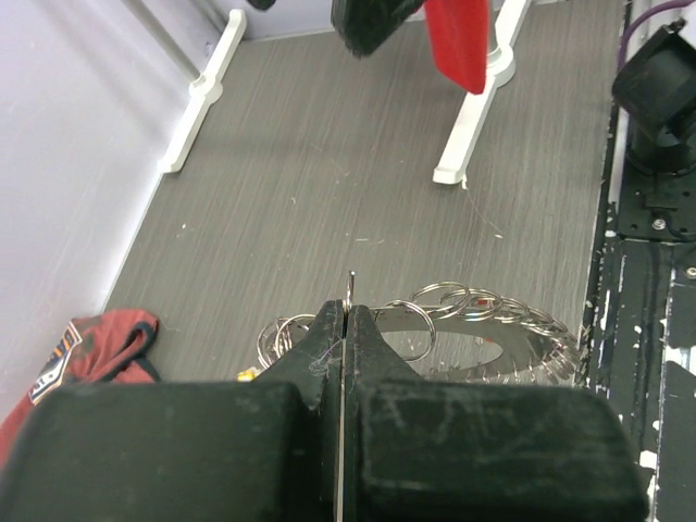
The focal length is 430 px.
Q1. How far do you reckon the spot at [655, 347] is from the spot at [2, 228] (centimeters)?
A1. It's about 81.1 cm.

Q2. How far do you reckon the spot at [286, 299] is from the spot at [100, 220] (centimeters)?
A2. It's about 38.5 cm.

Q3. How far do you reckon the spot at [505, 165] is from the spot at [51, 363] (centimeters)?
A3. It's about 70.2 cm.

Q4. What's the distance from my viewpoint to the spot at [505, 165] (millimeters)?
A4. About 517 mm from the camera.

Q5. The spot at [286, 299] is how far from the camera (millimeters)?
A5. About 574 mm from the camera.

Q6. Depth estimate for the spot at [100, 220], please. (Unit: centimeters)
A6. Close to 71.6 cm.

